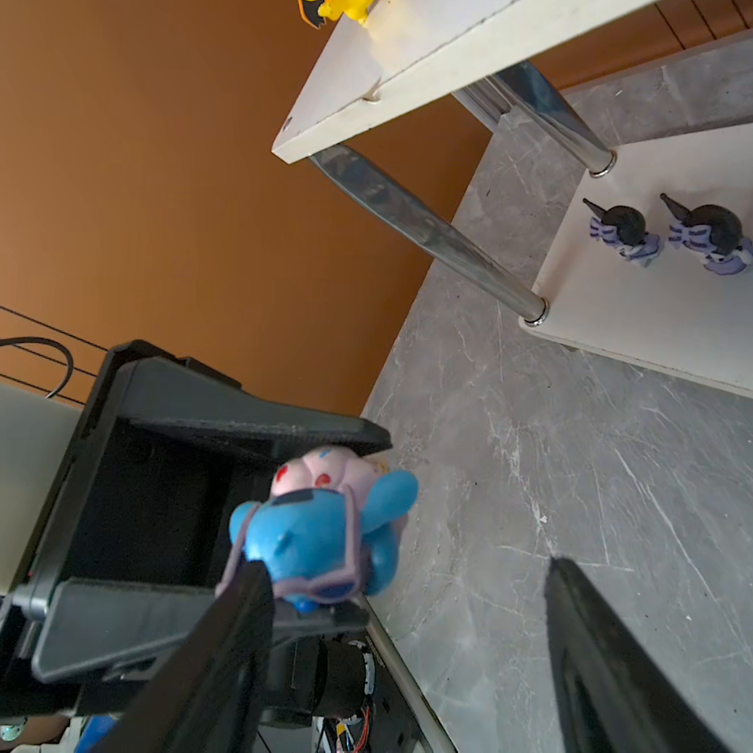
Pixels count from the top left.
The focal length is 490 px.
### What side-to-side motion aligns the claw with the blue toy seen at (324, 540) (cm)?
left 1.9 centimeters

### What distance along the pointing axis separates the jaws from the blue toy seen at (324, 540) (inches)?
0.4 inches

